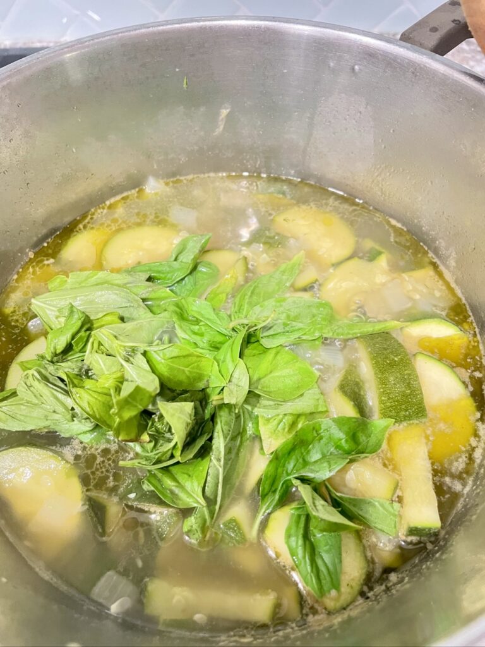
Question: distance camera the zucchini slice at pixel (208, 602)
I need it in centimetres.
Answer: 28.9 cm

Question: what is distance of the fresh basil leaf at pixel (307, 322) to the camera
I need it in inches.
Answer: 12.7 in

